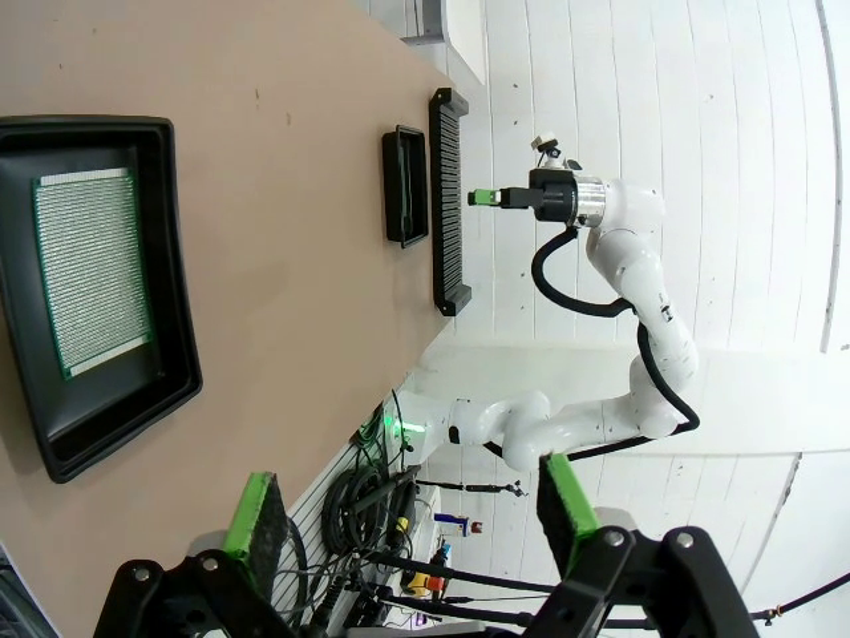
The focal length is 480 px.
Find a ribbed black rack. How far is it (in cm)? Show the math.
Pixel: (446, 106)
Edges: (448, 88), (451, 315)
Size in pixels = sqrt((451 - 448)**2 + (315 - 88)**2) = 227 px
True size ~ 47.5 cm
Depth = focal length * true size / size in pixels = 480 * 47.5 / 227 = 100.4 cm
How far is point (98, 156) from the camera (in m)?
0.236
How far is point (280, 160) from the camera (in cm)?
44.0
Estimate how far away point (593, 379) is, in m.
2.135
